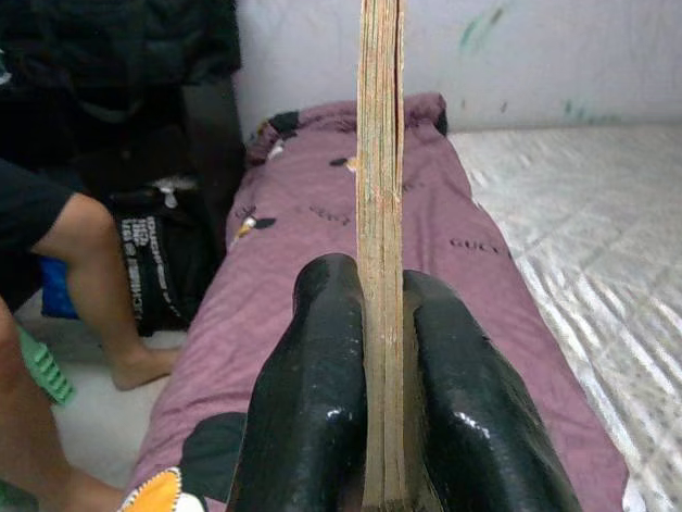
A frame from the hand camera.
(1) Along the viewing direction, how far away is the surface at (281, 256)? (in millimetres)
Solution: 756 millimetres or so.
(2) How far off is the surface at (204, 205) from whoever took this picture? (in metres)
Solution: The surface at (204, 205) sits about 1.103 metres away.
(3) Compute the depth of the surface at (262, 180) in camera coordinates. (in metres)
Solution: Roughly 1.056 metres from the viewpoint.
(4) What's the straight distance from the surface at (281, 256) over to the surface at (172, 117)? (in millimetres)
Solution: About 460 millimetres.
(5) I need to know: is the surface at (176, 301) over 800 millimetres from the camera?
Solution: yep
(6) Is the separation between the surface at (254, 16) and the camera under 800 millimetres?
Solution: nope
